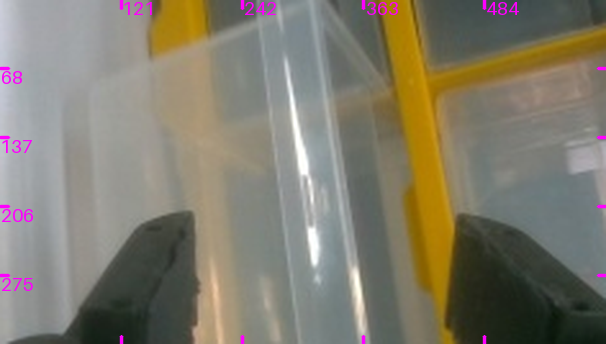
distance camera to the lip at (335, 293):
12.4 cm
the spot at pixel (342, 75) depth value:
20.2 cm
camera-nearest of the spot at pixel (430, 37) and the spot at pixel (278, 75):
the spot at pixel (278, 75)
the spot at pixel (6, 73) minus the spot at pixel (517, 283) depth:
10.1 cm
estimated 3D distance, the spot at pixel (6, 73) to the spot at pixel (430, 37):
16.1 cm
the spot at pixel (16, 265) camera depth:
16.5 cm
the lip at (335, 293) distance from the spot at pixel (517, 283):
5.3 cm
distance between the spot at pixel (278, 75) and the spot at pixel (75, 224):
10.1 cm
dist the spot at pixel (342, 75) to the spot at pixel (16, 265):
12.5 cm
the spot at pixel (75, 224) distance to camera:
19.3 cm
